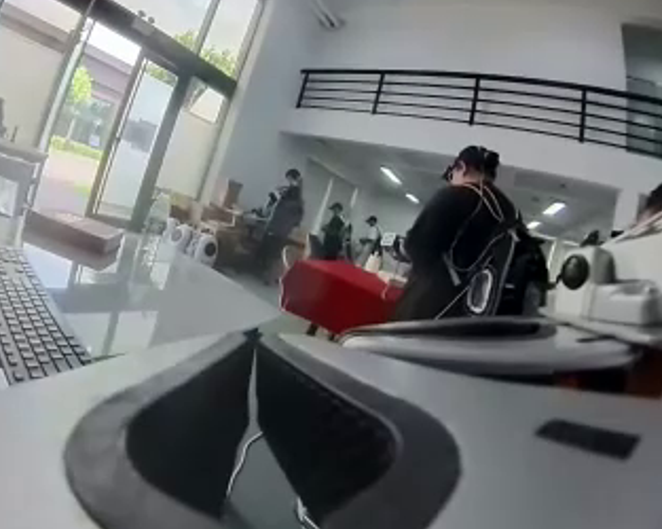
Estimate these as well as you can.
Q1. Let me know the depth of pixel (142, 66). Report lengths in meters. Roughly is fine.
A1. 3.05 meters.

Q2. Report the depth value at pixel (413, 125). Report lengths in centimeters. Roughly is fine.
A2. 465 centimeters.

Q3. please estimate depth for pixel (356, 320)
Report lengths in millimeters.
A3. 1731 millimeters.

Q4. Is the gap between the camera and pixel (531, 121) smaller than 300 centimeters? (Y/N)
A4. N.

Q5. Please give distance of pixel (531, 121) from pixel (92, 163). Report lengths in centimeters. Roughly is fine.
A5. 585 centimeters.

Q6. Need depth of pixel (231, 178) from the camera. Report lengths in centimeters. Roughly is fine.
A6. 478 centimeters.

